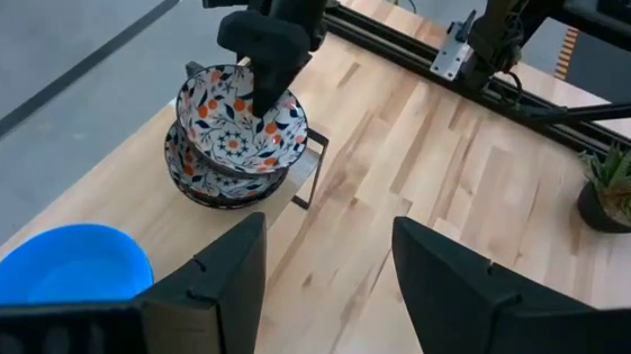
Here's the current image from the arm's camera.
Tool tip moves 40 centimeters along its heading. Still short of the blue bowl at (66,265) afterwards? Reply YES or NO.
NO.
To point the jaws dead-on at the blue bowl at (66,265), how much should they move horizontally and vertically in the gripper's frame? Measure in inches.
left 8.6, then down 5.3
